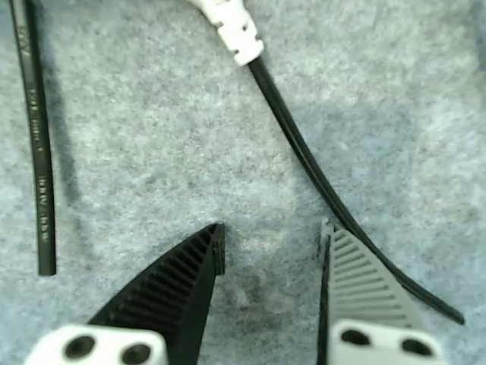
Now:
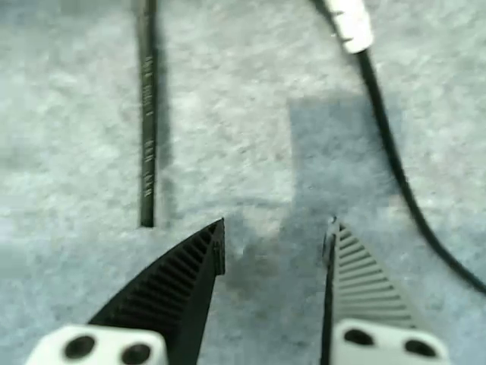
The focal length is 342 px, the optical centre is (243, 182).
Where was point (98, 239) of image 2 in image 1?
[16, 288]
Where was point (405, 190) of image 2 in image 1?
[335, 208]
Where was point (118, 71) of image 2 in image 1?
[8, 107]
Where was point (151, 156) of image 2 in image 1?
[45, 195]
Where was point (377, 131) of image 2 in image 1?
[290, 146]
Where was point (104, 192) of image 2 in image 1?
[12, 237]
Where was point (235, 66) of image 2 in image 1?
[131, 91]
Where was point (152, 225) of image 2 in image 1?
[55, 272]
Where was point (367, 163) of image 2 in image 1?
[287, 183]
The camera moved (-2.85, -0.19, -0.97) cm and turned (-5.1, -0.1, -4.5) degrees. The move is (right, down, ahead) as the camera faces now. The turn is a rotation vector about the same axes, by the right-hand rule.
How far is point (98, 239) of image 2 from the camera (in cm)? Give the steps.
In image 1: (16, 288)
Lens distortion: small
Corrected for the turn = (16, 288) rotated by (5.1, 0.1, 4.5) degrees = (15, 238)
Disparity in x = 15 - 98 = -83 px
Pixels from centre = 15 - 243 = -228 px
Depth = (focal length * move right - pixels from centre * move ahead) / disparity = (342 * (-2.85) - (-228) * (-0.97)) / (-83) = (-974.7 - 221.16) / (-83) = -1195.86 / (-83) = 14.4 cm
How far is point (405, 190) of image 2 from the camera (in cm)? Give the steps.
In image 1: (335, 208)
Lens distortion: small
Corrected for the turn = (335, 208) rotated by (5.1, 0.1, 4.5) degrees = (334, 185)
Disparity in x = 334 - 405 = -71 px
Pixels from centre = 334 - 243 = 91 px
Depth = (focal length * move right - pixels from centre * move ahead) / disparity = (342 * (-2.85) - 91 * (-0.97)) / (-71) = (-974.7 - (-88.27)) / (-71) = -886.43 / (-71) = 12.5 cm
